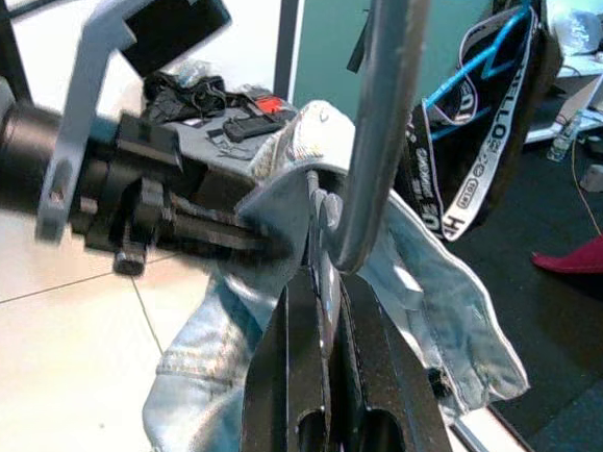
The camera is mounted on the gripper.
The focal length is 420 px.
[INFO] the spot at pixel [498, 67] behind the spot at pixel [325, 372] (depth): 377 mm
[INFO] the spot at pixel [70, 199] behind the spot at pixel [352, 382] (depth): 93 mm
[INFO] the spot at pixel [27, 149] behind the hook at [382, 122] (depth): 99 mm
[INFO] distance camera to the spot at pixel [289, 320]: 77 mm
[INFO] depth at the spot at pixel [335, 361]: 74 mm
